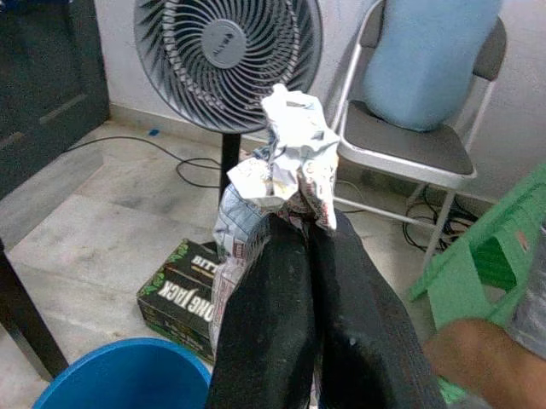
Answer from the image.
* **measured depth of the point at (65, 204):** 1031 mm
* **Distance (the point at (8, 225), the crumpled wrapper @ (285, 158)):** 1138 mm
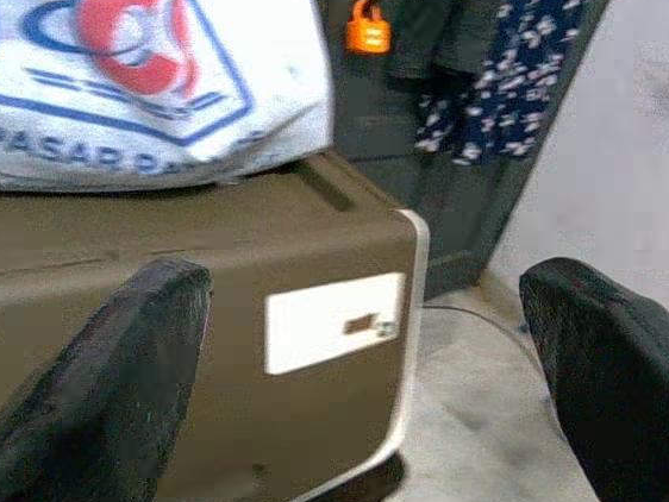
* **measured depth of the point at (662, 412):** 63 mm
* **Distance (the white latch plate @ (336, 319), the point at (662, 412)):** 240 mm
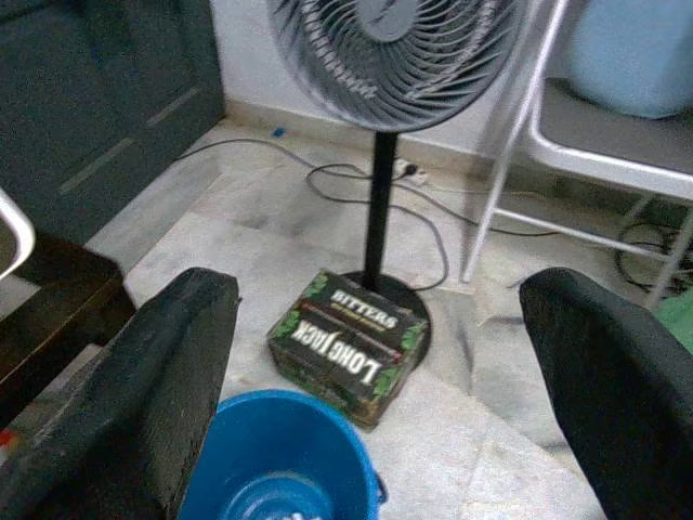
* **measured depth of the point at (462, 235):** 1113 mm
* **Distance (the point at (397, 353), the point at (496, 363)):** 272 mm
